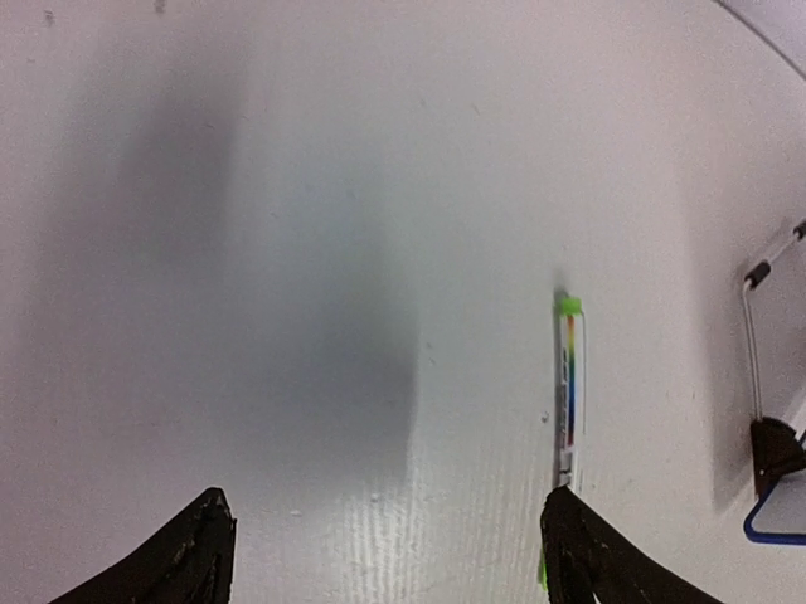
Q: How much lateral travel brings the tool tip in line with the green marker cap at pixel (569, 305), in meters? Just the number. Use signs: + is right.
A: 0.079
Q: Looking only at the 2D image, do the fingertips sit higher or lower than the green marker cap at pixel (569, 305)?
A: lower
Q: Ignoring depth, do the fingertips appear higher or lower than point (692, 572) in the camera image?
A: higher
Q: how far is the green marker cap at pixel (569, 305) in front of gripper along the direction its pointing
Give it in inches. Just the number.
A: 3.9
